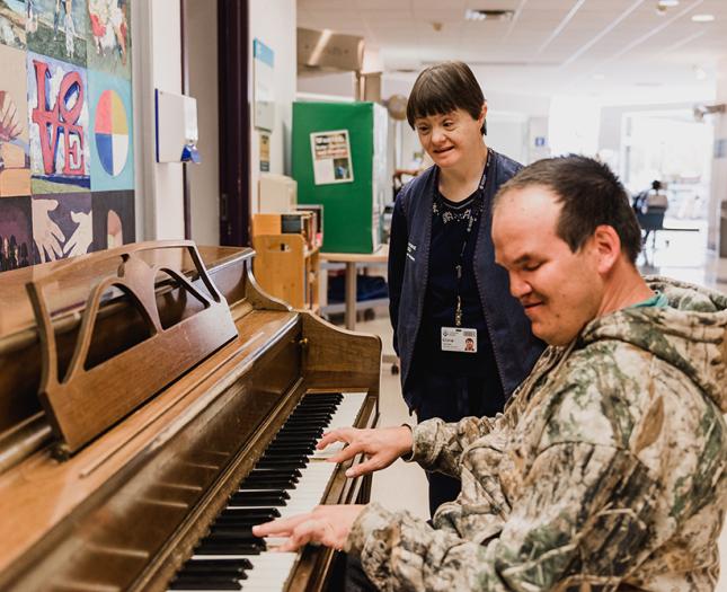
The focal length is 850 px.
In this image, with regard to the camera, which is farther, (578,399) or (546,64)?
(546,64)

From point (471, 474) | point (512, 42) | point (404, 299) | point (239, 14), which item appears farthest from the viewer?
point (512, 42)

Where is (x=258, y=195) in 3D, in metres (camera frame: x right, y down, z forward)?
(-0.61, -0.58, 4.92)

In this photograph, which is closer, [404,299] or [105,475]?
[105,475]

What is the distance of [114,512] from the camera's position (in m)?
1.18

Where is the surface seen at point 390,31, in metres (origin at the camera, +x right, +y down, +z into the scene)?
(0.33, -3.18, 10.23)

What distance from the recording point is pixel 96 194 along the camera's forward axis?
2680 mm

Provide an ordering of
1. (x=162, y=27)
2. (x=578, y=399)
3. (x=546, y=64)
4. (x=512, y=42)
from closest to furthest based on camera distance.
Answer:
(x=578, y=399) < (x=162, y=27) < (x=512, y=42) < (x=546, y=64)

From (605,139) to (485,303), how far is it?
21.4 m

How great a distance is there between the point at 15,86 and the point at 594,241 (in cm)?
160

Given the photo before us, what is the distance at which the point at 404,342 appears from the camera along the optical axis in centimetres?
254

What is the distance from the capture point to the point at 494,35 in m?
10.5

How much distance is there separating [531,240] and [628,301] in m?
0.19

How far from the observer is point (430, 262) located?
2.47 metres

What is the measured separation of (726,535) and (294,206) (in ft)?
9.67

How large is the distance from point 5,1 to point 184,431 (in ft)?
4.20

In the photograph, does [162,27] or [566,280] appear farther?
[162,27]

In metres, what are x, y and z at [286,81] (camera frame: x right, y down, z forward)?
(-0.52, -1.44, 5.74)

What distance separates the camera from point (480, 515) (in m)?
1.50

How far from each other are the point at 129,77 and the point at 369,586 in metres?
1.97

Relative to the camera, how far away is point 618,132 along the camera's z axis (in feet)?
73.4

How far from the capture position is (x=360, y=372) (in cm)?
251

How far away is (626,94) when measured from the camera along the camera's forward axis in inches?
751
